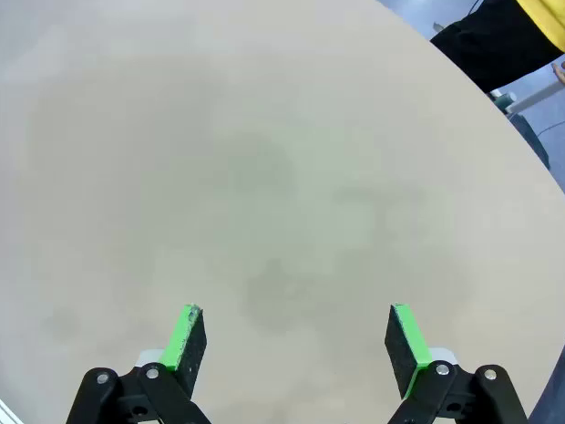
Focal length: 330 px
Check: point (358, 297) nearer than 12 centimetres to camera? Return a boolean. False
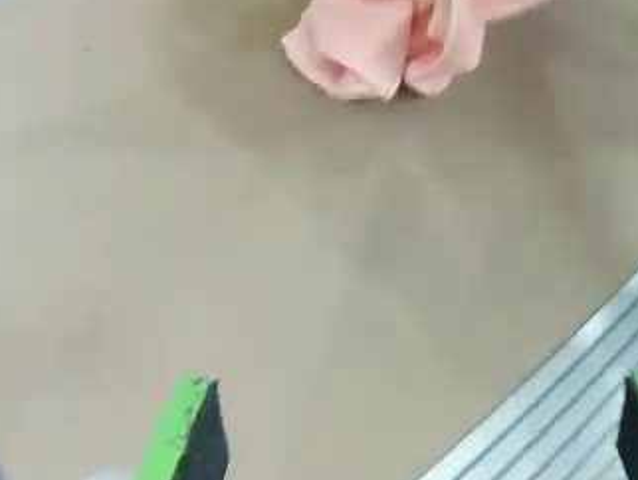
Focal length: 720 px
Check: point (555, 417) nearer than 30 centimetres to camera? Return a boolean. False
